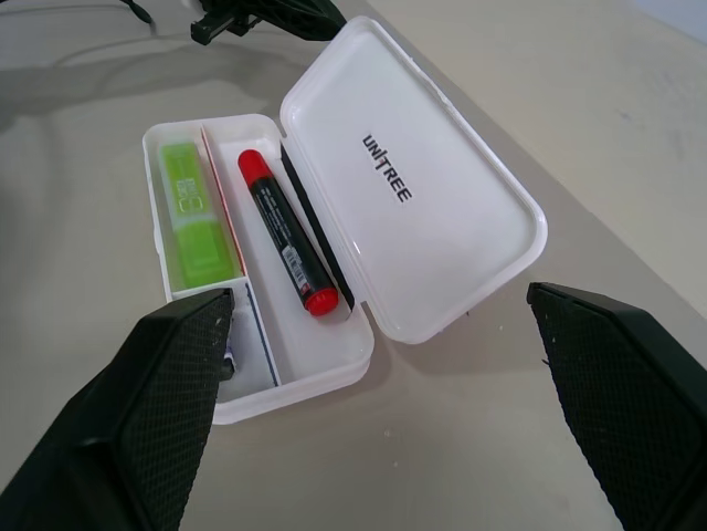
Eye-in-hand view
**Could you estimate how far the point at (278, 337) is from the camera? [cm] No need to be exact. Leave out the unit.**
22

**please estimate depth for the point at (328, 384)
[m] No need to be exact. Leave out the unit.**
0.20

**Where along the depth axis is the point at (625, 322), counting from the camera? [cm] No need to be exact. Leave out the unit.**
7

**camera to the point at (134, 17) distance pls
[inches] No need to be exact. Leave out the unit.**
16

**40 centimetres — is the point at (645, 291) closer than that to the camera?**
yes

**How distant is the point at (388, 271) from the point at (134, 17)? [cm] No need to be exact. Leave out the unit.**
38

